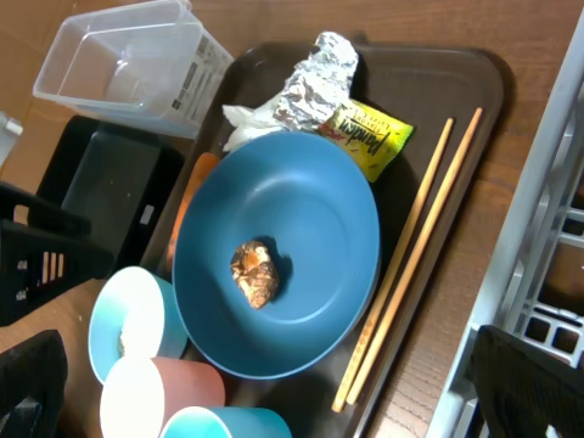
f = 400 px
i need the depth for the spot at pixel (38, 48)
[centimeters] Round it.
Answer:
It's 81 cm away.
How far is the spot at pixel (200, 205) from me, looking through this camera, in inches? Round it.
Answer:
Looks like 15 in.
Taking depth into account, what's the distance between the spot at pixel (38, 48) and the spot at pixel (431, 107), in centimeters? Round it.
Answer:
Approximately 87 cm.
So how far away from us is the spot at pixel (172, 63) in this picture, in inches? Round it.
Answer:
About 16 in.
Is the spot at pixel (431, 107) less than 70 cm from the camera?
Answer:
Yes
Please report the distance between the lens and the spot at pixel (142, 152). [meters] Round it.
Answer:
Close to 0.53 m.
